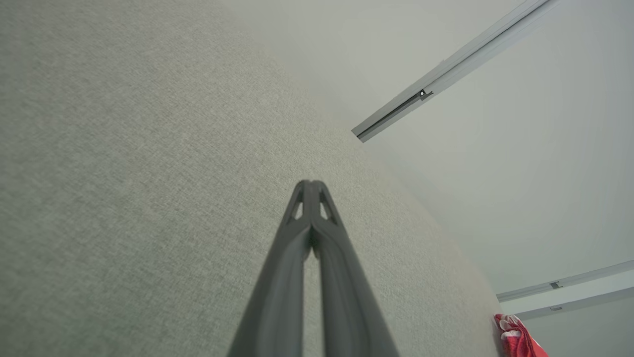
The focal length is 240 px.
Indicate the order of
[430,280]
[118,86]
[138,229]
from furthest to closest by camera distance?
[430,280]
[118,86]
[138,229]

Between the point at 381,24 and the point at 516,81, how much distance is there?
40.0 cm

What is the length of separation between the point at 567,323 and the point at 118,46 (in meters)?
1.53

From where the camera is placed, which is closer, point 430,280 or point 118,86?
point 118,86

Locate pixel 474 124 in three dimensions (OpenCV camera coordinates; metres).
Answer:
(0.477, -0.141, 0.728)

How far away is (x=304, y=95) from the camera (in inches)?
15.73

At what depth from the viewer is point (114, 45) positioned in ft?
0.64

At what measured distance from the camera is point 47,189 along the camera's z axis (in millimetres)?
124

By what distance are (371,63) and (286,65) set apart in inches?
14.21

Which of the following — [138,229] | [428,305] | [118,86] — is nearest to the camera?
[138,229]

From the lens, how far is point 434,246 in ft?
1.49

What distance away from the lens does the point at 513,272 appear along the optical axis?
1.03m

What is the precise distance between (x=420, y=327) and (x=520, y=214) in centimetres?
85.1

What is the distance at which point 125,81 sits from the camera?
0.19 metres

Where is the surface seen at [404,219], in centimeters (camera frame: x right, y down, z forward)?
(14.8, 8.3, 41.1)

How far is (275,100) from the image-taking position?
323mm

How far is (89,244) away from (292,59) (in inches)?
27.49

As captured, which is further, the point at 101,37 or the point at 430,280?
the point at 430,280

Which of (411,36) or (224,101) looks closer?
(224,101)

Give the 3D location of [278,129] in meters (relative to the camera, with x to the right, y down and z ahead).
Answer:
(-0.046, -0.050, 0.290)

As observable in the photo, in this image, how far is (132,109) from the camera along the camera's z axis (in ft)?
0.58

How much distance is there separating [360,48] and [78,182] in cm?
68.3

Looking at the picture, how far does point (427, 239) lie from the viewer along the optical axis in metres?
0.44
